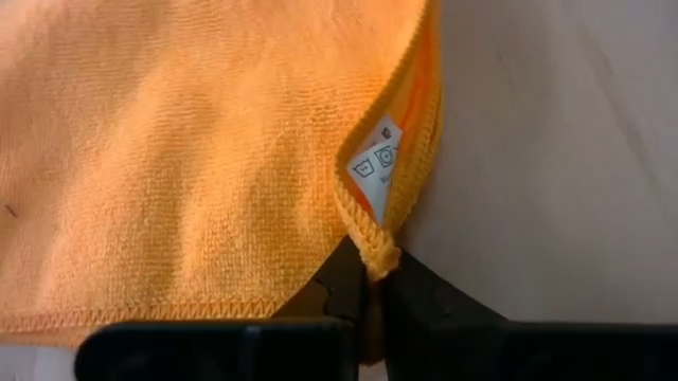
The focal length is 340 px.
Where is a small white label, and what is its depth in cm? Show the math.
Position in the image: (373, 163)
Endpoints: (349, 162), (391, 171)
Size in pixels = √((391 − 349)² + (171 − 162)²) = 43 px
Actual size ≈ 1.4 cm
Depth = focal length × actual size / size in pixels = 340 × 1.4 / 43 = 11.1 cm
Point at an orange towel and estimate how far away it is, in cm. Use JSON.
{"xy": [194, 109], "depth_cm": 13.9}
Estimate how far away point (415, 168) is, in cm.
11.6
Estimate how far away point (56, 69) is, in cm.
14.7
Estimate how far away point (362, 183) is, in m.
0.107
